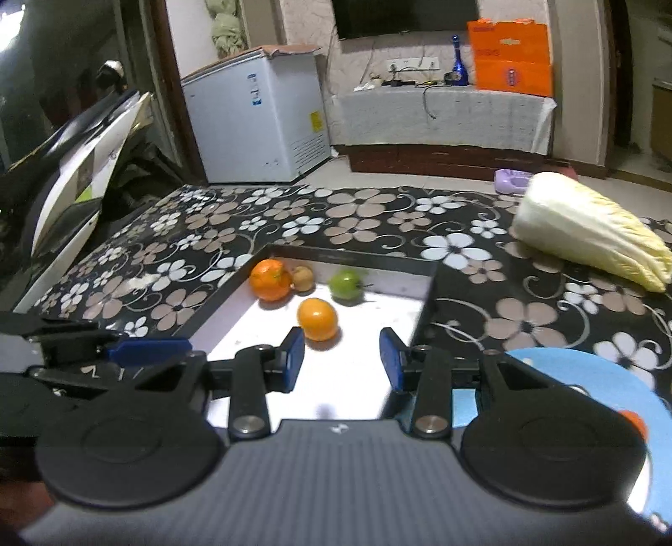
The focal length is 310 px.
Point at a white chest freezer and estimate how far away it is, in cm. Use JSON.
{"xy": [255, 107], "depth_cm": 165.6}
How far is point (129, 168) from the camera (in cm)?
108.5
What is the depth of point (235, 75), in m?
1.567
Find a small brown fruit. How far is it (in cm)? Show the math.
Position in the image: (302, 275)
Edge pixels: (301, 266), (304, 292)
Size in pixels = sqrt((304 - 301)**2 + (292 - 266)**2) = 26 px
Real size ~ 2.5 cm
Depth = focal length * real size / size in pixels = 310 * 2.5 / 26 = 29.8 cm
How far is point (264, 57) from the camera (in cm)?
143.4
